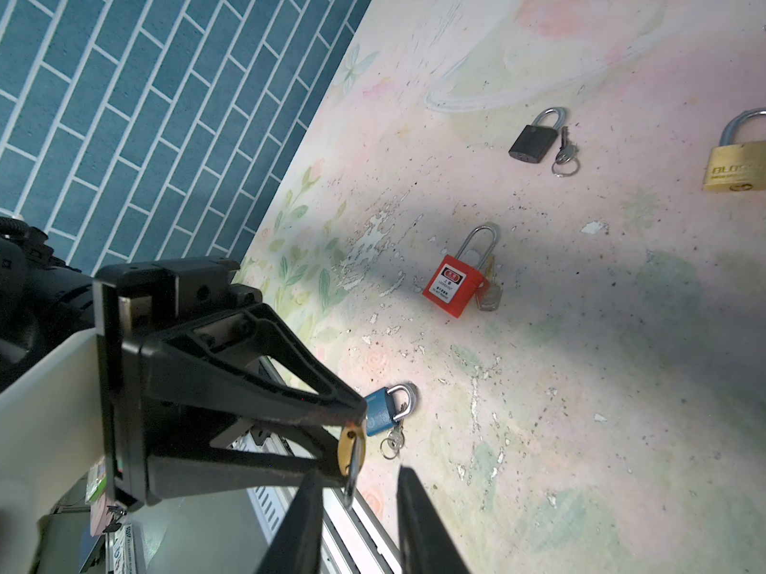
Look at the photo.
In the robot's view, is the red padlock at (450, 290) narrower than 2.1 centimeters?
no
On screen, must the black padlock at (536, 138) move down or up to reach the blue padlock at (383, 417)?
down
Horizontal position check: is the black padlock at (536, 138) right or left of the blue padlock at (383, 417) in the image?
right
Please state how far the red padlock at (450, 290) has to travel left/right, up/down and forward/back, in directions relative to the camera, to get to the blue padlock at (383, 417). Use centimetres.
6.2 centimeters left; 11.8 centimeters down; 1.4 centimeters forward
